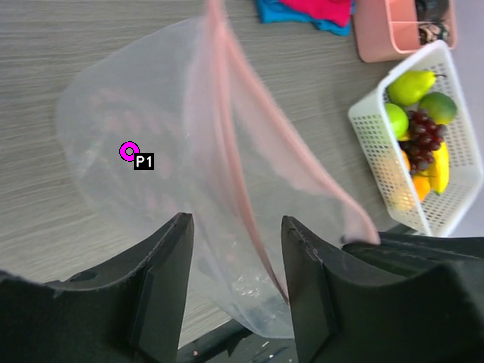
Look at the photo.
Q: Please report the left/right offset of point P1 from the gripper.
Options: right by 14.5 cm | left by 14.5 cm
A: left by 14.5 cm
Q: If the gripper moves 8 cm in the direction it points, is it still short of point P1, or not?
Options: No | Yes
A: Yes
